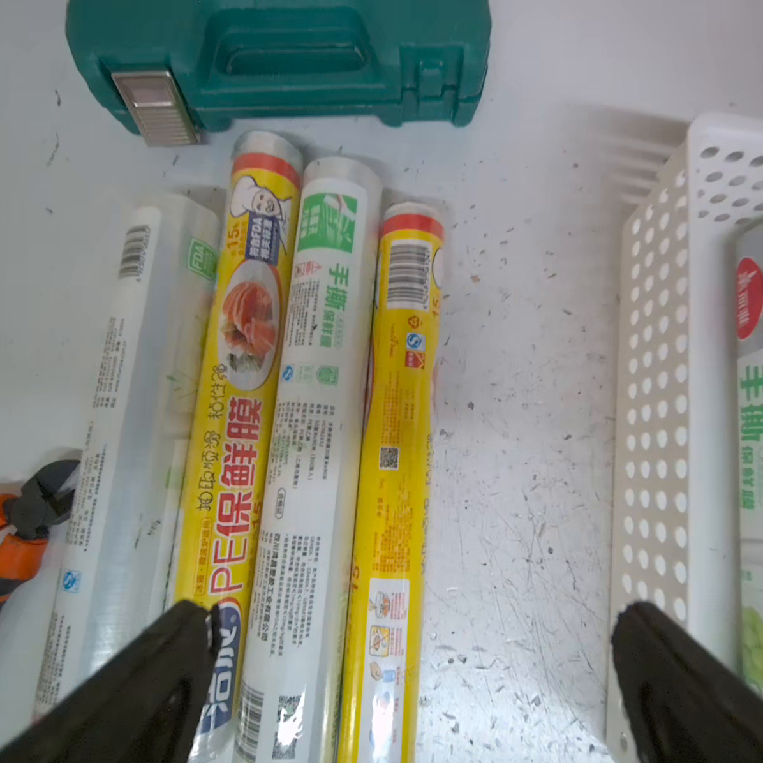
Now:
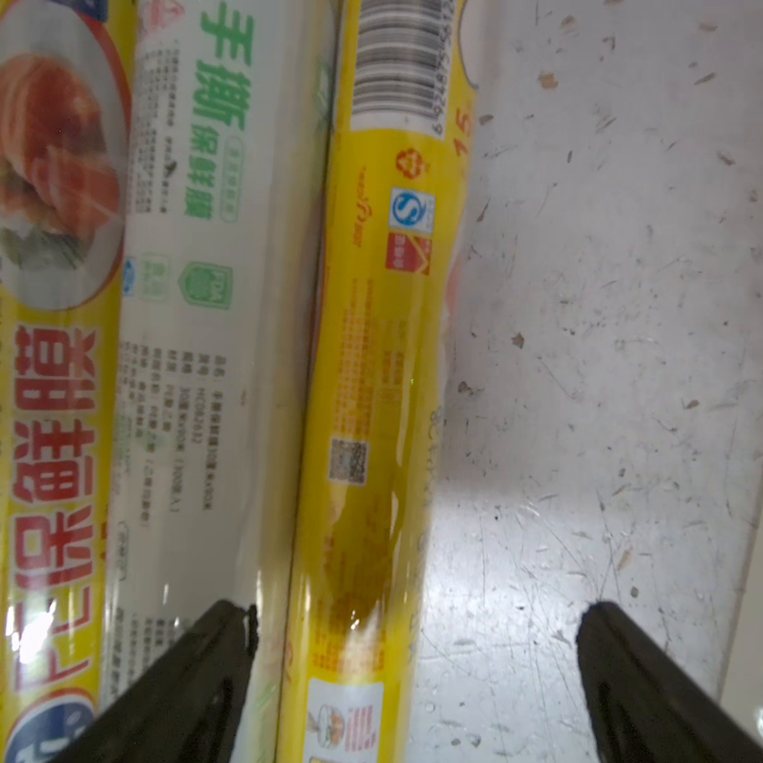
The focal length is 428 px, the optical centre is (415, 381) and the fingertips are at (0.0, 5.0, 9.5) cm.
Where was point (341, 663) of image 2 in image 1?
[388, 566]
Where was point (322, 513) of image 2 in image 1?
[375, 486]
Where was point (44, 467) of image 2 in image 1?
[235, 468]
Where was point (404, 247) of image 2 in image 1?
[413, 357]
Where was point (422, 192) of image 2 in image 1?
[419, 334]
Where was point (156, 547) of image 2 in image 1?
[299, 499]
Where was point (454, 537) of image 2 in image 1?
[442, 520]
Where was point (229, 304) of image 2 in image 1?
[337, 383]
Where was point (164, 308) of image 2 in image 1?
[308, 385]
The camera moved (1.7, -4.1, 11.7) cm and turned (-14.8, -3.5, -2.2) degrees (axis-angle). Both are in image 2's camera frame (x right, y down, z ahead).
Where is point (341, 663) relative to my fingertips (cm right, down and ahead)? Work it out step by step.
In image 1: (388, 566)
Lens distortion: small
Without the rotation = (388, 566) rotated by (14.8, 3.5, 2.2) degrees = (411, 445)
Disparity in y = 445 - 663 = -218 px
Pixels from centre = 445 - 381 = 64 px
Depth = (focal length * move down - pixels from centre * move ahead) / disparity = (428 * (-4.1) - 64 * 11.7) / (-218) = (-1754.8 - 748.8) / (-218) = -2503.6 / (-218) = 11.5 cm
Right of the camera ≈ -2.0 cm
Down from the camera ≈ 7.1 cm
Offset = (right, down, depth) - fingertips = (-2.0, 7.1, 11.5) - (0.0, 5.0, 9.5) = (-2.0, 2.1, 2.0) cm
Would closing now pinch that exact spot? no
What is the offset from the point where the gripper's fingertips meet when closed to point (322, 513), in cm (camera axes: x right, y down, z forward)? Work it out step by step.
In image 1: (375, 486)
Lens distortion: small
Without the rotation = (375, 486) rotated by (14.8, 3.5, 2.2) degrees = (400, 372)
Disparity in y = 372 - 513 = -141 px
Pixels from centre = 372 - 381 = -9 px
Depth = (focal length * move down - pixels from centre * move ahead) / disparity = (428 * (-4.1) - (-9) * 11.7) / (-141) = (-1754.8 - (-105.3)) / (-141) = -1649.5 / (-141) = 11.7 cm
Right of the camera ≈ -2.5 cm
Down from the camera ≈ 3.4 cm
Offset = (right, down, depth) - fingertips = (-2.5, 3.4, 11.7) - (0.0, 5.0, 9.5) = (-2.5, -1.6, 2.2) cm
Would closing now pinch that exact spot? no
